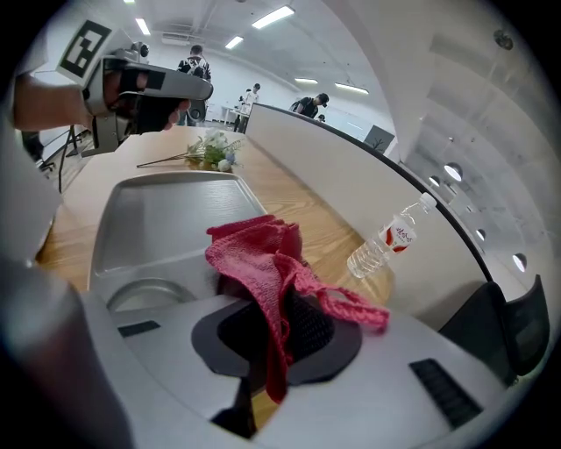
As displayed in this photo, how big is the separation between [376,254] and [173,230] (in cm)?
33.2

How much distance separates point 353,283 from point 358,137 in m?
5.253

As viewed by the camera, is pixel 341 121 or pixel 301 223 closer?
pixel 301 223

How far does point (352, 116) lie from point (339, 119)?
0.524 metres

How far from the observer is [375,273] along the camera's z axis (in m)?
0.308

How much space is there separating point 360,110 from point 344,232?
5565 millimetres

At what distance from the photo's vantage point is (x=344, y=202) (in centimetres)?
44.7

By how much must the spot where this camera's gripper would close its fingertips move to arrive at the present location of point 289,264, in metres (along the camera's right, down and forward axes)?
(0.014, -0.016, 0.001)

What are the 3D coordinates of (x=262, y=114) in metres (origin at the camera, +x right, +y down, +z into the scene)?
(-0.119, -0.658, 0.688)

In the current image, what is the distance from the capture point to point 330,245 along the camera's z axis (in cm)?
32.1

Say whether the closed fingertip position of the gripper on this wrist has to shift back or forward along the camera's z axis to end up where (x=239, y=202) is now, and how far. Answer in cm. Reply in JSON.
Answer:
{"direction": "forward", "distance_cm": 7.6}

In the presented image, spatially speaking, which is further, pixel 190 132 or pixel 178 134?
pixel 190 132

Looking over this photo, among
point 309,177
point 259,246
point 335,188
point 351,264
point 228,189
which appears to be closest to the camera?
point 259,246

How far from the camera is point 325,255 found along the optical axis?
289 millimetres

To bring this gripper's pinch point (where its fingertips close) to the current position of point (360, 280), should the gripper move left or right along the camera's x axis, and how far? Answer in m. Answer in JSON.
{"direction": "right", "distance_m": 0.194}

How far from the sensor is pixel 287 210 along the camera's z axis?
0.361 m

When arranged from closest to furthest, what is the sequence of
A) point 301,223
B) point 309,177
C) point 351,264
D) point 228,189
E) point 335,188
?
point 228,189, point 351,264, point 301,223, point 335,188, point 309,177

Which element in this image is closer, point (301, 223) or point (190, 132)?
point (301, 223)

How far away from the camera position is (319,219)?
0.389 m

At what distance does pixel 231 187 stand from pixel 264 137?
2.229 ft

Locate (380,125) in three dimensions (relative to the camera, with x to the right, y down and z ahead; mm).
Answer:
(3201, -3066, 3133)

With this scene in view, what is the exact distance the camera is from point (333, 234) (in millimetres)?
362

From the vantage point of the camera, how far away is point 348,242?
1.187ft

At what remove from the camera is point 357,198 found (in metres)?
0.411

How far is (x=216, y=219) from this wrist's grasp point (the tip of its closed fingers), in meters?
0.096

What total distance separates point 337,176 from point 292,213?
24.3 centimetres

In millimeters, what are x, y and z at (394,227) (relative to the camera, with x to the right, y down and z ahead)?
(207, 13, 199)
